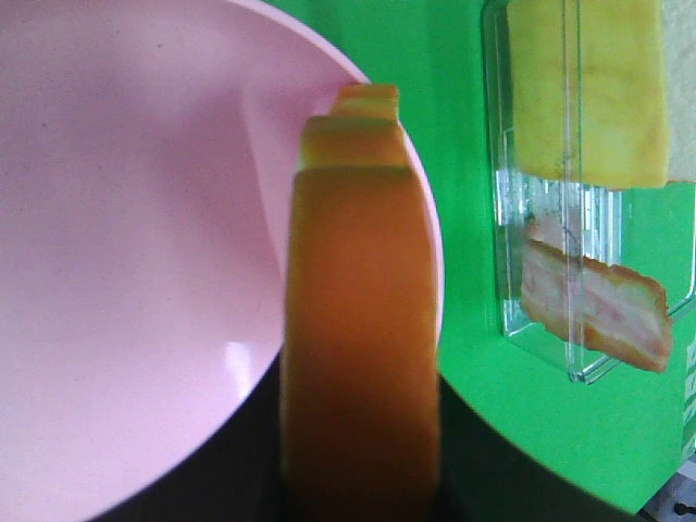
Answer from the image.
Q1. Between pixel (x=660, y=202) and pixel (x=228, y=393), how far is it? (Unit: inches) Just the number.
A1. 13.1

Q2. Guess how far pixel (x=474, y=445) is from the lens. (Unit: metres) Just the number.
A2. 0.077

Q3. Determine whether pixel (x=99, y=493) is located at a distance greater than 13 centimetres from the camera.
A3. yep

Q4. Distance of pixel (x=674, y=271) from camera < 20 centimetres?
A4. nope

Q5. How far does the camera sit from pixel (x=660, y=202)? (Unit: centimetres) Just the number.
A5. 38.2

